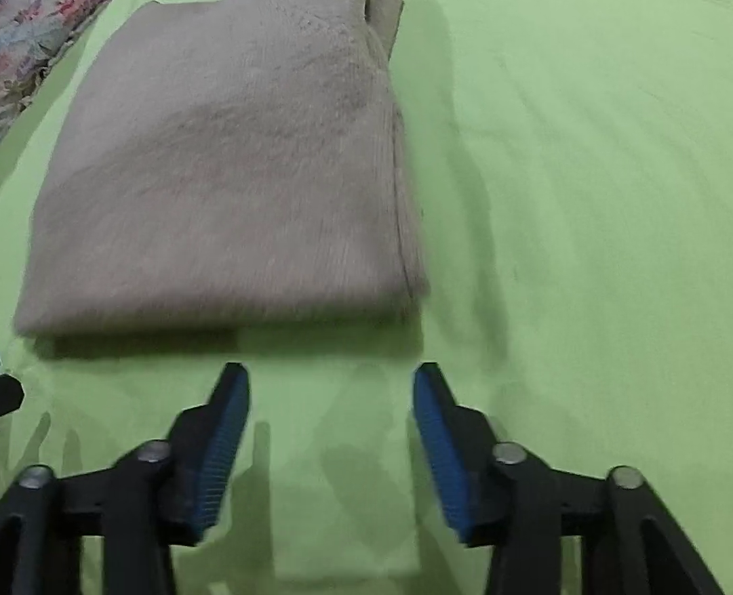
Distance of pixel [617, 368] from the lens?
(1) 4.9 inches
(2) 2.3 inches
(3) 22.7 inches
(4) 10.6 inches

1

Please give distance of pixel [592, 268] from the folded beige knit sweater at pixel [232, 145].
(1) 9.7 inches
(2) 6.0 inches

2

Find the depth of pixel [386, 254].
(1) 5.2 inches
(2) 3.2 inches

1

